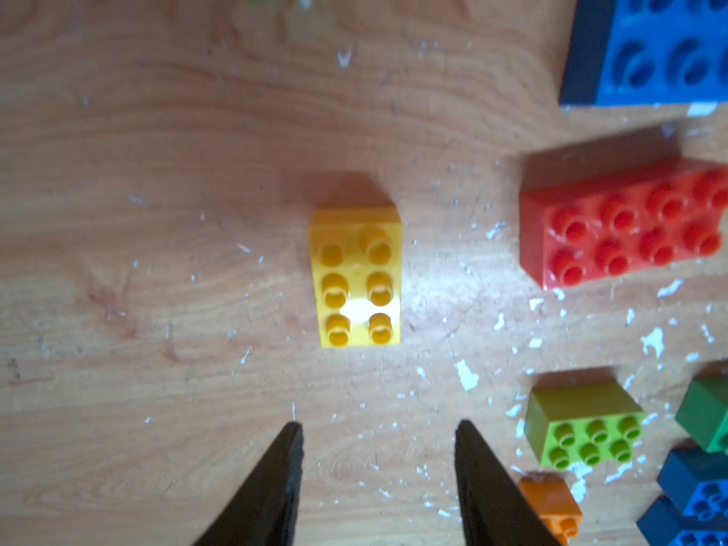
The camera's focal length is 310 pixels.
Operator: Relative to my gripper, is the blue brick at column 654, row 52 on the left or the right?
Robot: right
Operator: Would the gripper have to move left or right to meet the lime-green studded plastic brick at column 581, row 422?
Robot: right
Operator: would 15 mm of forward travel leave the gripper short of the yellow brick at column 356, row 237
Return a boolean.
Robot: True
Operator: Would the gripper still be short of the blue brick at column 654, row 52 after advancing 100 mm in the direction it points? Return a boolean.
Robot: False
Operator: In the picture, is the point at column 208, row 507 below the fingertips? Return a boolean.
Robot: True
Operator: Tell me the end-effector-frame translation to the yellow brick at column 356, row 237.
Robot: 7 mm to the left, then 49 mm up, then 34 mm forward
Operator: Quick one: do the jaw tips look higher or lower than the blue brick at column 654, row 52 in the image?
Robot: Lower
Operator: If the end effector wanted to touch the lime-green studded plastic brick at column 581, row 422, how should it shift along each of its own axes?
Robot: 101 mm to the right, then 45 mm down, then 39 mm forward
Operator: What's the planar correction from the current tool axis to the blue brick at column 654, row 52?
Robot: 78 mm to the right, then 99 mm up
